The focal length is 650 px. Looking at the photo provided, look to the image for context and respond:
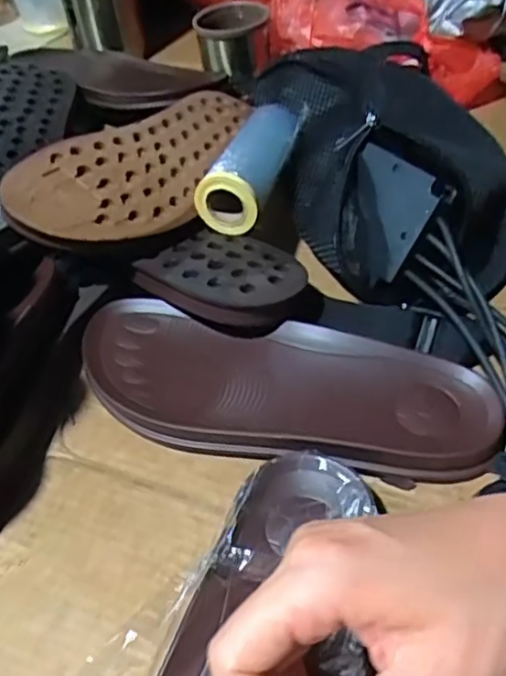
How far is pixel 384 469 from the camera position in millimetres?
339

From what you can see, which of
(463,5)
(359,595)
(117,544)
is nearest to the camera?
(359,595)

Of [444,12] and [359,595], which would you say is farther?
[444,12]

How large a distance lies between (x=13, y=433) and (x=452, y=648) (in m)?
0.25

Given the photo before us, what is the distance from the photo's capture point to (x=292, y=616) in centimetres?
19.5

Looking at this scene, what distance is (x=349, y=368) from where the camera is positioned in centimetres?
37.3

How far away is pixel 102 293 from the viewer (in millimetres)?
430

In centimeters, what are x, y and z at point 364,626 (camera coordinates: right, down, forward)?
(3.4, 8.8, 19.4)

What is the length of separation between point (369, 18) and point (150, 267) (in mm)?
362

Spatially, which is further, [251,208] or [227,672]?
[251,208]

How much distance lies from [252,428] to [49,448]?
121 millimetres

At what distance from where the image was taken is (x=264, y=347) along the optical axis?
391 millimetres

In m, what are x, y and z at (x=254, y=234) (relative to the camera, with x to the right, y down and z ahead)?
(0.001, -0.071, 0.447)

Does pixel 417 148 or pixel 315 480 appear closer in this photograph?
pixel 315 480

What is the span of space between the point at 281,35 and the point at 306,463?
46.3 centimetres

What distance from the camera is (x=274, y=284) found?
389 millimetres

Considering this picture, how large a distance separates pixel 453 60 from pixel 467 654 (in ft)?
1.73

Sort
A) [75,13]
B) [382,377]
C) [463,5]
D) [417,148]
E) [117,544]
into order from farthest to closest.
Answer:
[75,13] → [463,5] → [417,148] → [382,377] → [117,544]

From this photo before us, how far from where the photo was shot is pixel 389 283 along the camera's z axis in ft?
1.30

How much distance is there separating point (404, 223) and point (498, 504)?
20.3 cm

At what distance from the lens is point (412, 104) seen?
442mm

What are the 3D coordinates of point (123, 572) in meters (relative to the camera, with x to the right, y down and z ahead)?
(-0.064, 0.117, 0.315)

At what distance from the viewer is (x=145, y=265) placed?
0.42 meters
